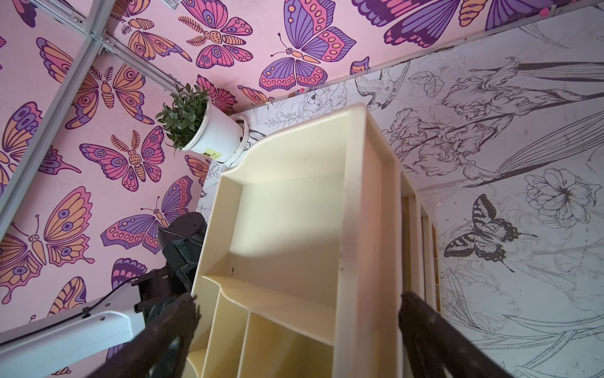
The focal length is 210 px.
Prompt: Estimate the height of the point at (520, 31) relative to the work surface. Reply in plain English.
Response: Its height is 0.0in.

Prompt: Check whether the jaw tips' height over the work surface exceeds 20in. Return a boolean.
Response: False

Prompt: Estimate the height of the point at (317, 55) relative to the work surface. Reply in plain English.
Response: It's 2.3in up.

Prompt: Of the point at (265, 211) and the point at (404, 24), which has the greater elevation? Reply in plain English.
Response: The point at (265, 211) is higher.

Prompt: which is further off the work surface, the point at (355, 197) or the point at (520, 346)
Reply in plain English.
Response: The point at (355, 197) is higher.

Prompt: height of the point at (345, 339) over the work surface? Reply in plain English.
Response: Its height is 10.7in.

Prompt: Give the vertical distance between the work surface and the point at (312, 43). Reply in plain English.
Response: Its height is 3.5in.

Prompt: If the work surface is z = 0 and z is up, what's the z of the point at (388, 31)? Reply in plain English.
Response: Its height is 1.8in.

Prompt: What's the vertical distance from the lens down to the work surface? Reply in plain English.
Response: It's 14.2in up.

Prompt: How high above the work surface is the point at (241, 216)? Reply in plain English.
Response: Its height is 8.7in.

